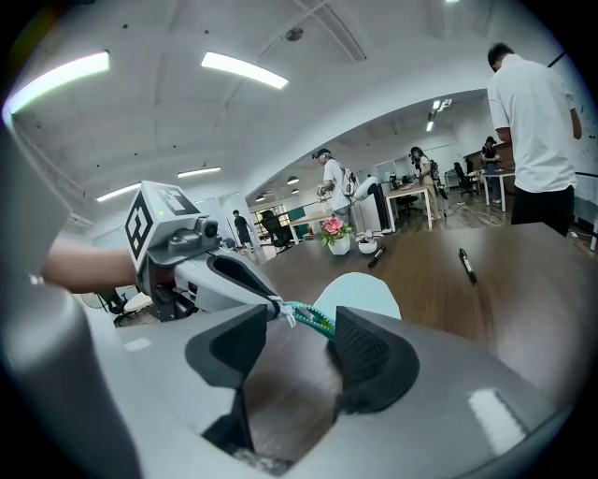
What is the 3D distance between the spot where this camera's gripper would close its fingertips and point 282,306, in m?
0.027

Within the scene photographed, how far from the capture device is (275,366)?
0.581 feet

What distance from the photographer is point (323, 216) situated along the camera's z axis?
216.7cm

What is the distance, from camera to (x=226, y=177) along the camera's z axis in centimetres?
463.4

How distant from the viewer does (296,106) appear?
8.114ft

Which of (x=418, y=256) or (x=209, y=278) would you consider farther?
(x=418, y=256)

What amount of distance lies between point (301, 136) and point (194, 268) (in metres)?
3.524

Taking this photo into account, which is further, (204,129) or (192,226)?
(204,129)

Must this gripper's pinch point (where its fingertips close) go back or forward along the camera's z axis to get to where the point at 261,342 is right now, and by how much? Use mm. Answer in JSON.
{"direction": "back", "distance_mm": 23}

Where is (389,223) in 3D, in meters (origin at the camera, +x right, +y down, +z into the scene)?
(1.641, -0.268, 2.401)

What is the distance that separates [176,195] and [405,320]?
37.2 cm

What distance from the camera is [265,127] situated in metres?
3.192

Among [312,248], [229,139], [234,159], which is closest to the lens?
[312,248]

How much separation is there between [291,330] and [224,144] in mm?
5001

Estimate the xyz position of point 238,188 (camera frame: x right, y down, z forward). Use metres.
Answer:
(-2.381, -1.842, 4.896)

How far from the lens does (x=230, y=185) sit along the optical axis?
4670mm

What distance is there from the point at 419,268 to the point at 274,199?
5.619 metres

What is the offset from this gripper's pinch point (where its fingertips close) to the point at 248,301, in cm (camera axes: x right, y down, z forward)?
(-3.9, 0.2, 0.3)

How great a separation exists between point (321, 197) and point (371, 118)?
1666 mm

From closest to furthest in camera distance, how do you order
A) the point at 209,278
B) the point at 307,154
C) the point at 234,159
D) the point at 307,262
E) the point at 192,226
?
the point at 209,278 < the point at 192,226 < the point at 307,262 < the point at 307,154 < the point at 234,159

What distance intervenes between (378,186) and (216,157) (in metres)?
4.878

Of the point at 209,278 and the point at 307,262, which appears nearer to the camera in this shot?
the point at 209,278

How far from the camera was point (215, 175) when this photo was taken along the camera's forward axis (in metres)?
4.385

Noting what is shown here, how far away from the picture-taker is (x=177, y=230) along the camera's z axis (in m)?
0.118

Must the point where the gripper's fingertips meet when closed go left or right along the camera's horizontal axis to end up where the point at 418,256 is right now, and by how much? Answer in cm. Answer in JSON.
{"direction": "right", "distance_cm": 33.0}

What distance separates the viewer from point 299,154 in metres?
3.004

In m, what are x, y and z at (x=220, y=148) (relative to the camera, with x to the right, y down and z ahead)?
(-2.514, -2.768, 3.599)
